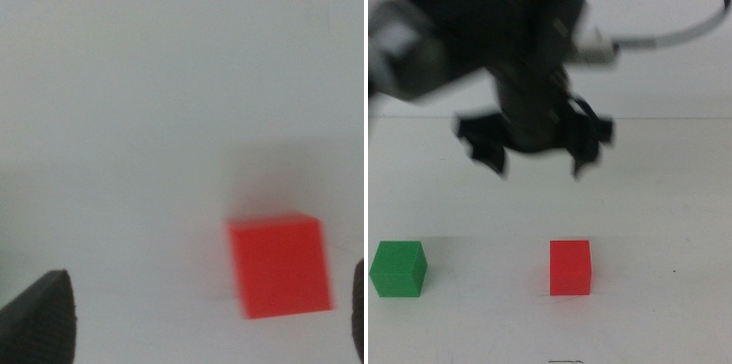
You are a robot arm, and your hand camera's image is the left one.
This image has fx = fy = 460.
[request] How much distance separates the camera from the red cube @ (279,265), in metres?
[reply] 0.231
[request] Which way to the red cube @ (279,265) from the tool tip, left or right?
[reply] right
